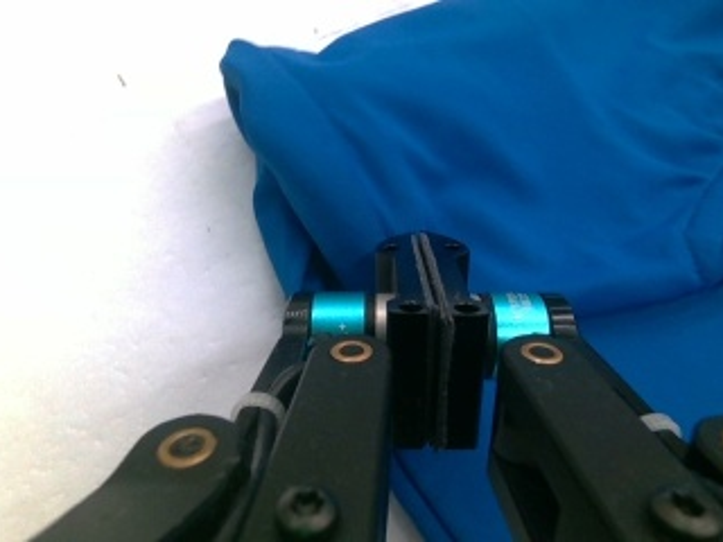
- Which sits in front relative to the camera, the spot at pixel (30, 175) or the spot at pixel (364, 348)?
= spot at pixel (364, 348)
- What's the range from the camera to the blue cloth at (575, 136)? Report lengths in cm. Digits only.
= 15.4
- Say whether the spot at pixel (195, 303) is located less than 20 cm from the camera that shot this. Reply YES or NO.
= YES
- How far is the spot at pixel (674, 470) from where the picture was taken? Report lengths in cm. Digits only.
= 5.1
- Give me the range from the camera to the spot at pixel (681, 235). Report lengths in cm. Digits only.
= 13.4
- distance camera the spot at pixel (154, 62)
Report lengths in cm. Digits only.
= 15.6
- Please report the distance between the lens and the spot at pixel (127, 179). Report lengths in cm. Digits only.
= 13.5
